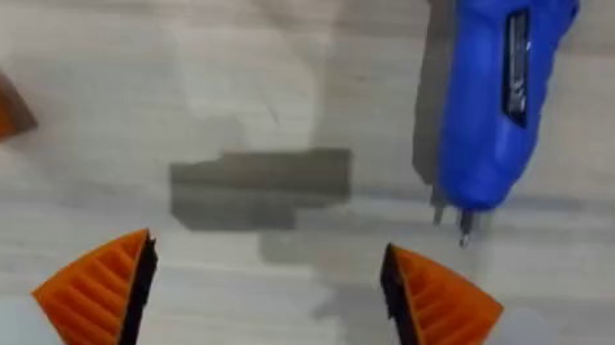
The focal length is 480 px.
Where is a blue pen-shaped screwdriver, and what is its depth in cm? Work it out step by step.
Position in the image: (494, 91)
Edges: (443, 113), (539, 125)
Size in the image = sqrt((539 - 443)**2 + (125 - 113)**2) = 97 px
Real size ~ 4.6 cm
Depth = focal length * real size / size in the image = 480 * 4.6 / 97 = 22.8 cm
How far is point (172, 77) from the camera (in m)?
0.267
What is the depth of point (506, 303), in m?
0.326
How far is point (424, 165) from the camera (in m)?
0.287
